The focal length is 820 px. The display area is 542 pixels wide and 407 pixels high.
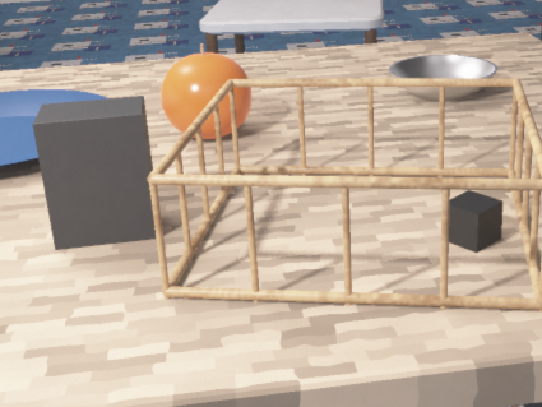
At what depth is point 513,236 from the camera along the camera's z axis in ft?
1.759

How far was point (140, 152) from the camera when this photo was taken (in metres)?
0.541

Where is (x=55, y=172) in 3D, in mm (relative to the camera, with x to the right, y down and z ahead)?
(-140, -20, 540)

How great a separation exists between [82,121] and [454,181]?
0.796 ft

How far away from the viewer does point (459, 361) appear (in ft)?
1.365

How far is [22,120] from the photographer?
32.25 inches

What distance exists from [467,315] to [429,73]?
0.465 meters

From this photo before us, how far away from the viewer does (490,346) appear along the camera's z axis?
0.426 metres

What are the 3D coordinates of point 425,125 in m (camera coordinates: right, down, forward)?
(0.143, -0.072, 0.747)

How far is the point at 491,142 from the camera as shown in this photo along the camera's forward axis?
0.698 metres

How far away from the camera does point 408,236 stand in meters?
0.546

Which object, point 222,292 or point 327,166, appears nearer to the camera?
point 222,292

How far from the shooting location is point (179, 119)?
0.718 meters

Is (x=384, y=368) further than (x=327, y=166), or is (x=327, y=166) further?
(x=327, y=166)

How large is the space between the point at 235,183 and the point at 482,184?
0.134 meters

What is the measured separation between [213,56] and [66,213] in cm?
23.5
